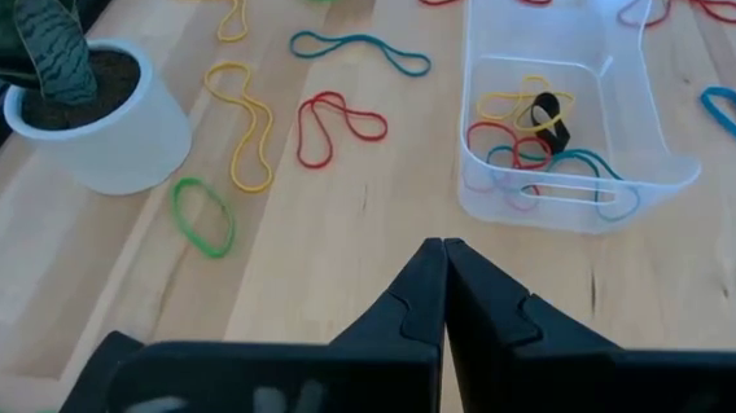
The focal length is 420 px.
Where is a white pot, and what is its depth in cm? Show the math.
Pixel: (121, 153)
Edges: (50, 158), (162, 84)
Apparent span = sqrt((162 - 50)^2 + (158 - 84)^2) = 134 px
Physical span: about 8.9 cm
Depth = focal length * physical span / apparent span = 420 * 8.9 / 134 = 27.9 cm
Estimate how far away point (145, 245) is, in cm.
30.2
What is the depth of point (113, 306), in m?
0.279
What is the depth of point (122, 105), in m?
0.275
